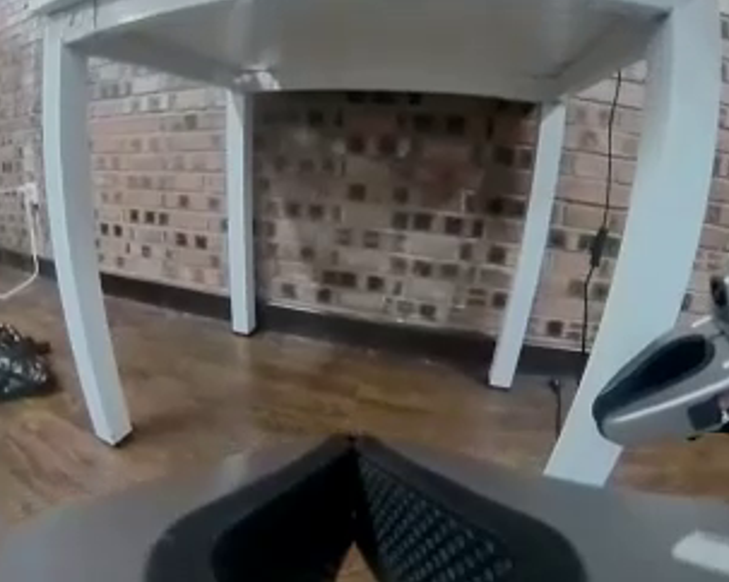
Compare pixel 119,186 with the brick wall at 398,200: which one is closer to the camera?
brick wall at 398,200
Compare pixel 371,104 with pixel 10,234: which one is closer to the camera?
pixel 371,104
Compare pixel 205,188 with pixel 617,203: which one is closer to the camera?
pixel 617,203
